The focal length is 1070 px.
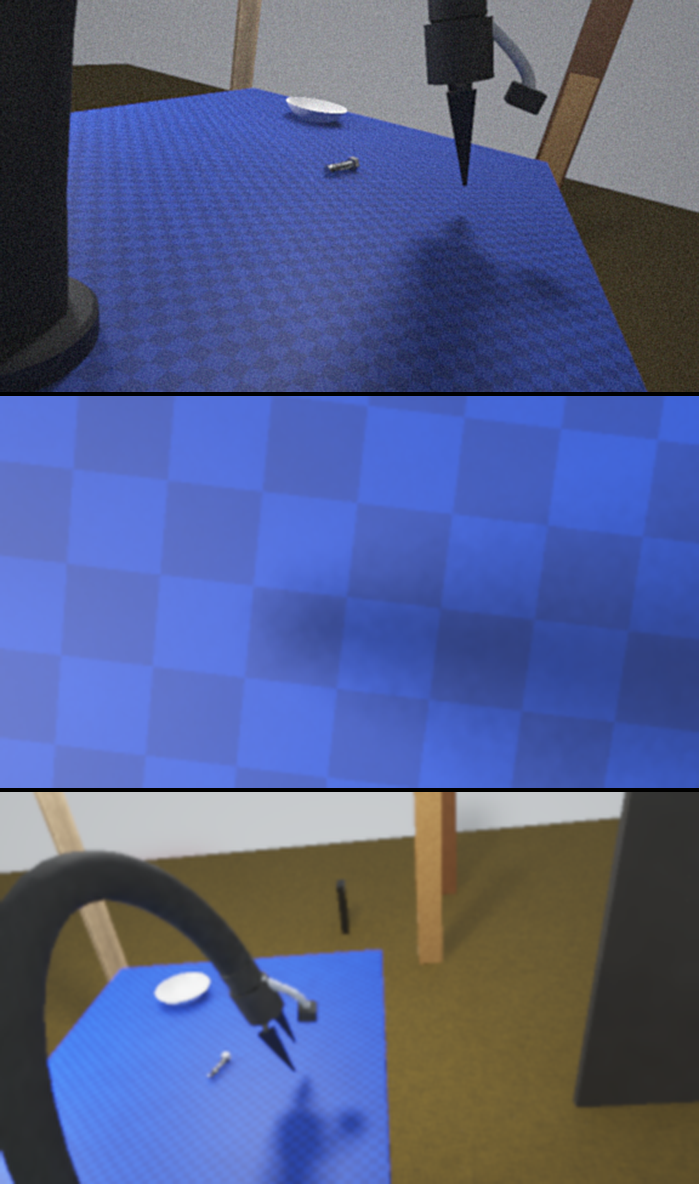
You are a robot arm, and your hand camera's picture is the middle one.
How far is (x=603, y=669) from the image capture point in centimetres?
14.5

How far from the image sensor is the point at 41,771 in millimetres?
153

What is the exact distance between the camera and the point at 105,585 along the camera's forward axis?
14.9 cm

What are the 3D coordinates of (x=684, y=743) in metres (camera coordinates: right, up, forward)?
(0.047, -0.021, 0.145)

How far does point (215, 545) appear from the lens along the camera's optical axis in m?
0.147

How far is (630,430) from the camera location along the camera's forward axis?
14.1 cm

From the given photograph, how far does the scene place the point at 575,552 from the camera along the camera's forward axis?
14.3cm

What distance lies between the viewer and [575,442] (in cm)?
14.2

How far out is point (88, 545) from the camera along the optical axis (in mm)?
148

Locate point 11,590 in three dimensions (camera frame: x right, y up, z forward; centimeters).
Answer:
(-4.7, 0.0, 15.0)

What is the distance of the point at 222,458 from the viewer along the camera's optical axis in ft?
0.478
